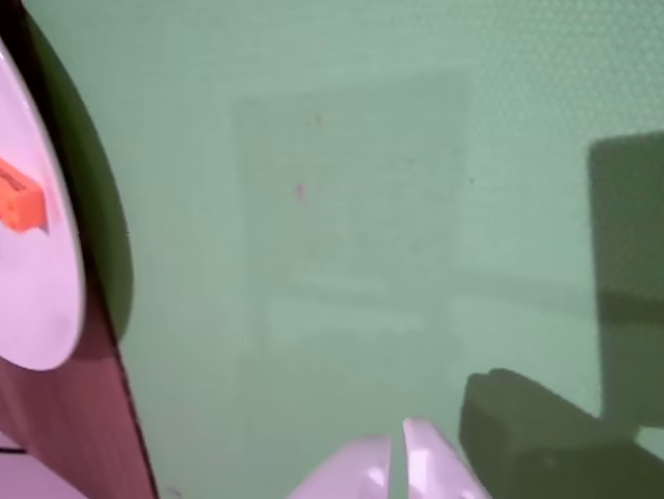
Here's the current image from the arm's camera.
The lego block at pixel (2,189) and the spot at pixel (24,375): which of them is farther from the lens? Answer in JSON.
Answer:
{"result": "spot at pixel (24,375)"}
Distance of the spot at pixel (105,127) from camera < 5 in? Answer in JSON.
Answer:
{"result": false}
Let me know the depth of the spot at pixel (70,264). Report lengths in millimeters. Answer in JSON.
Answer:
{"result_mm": 188}
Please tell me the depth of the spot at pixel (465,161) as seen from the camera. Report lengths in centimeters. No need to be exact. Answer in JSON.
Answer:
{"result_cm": 11}
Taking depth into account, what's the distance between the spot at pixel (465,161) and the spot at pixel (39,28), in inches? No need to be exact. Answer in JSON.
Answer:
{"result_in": 6}
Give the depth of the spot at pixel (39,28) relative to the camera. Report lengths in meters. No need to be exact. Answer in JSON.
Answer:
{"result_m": 0.18}
